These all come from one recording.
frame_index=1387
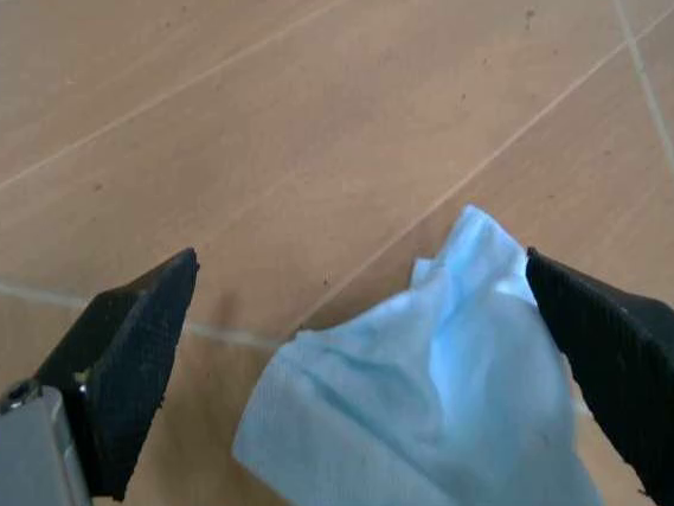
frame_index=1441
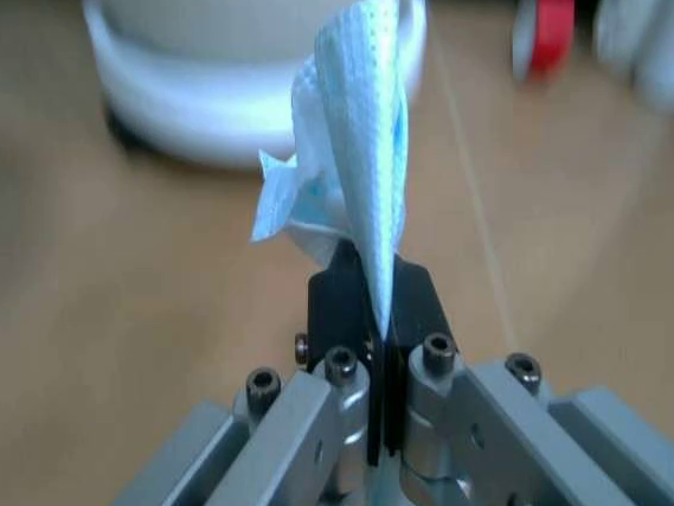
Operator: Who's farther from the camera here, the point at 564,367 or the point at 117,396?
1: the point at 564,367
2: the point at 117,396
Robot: 1
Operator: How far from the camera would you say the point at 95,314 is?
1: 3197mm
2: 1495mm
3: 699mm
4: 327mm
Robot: 4
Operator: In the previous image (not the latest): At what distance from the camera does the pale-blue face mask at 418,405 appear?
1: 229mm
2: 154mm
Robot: 2
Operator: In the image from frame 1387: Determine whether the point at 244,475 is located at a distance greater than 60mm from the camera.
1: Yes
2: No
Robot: 1
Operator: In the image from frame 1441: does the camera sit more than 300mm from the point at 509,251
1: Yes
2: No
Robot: 1
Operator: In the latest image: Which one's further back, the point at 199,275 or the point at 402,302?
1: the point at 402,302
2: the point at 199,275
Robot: 2
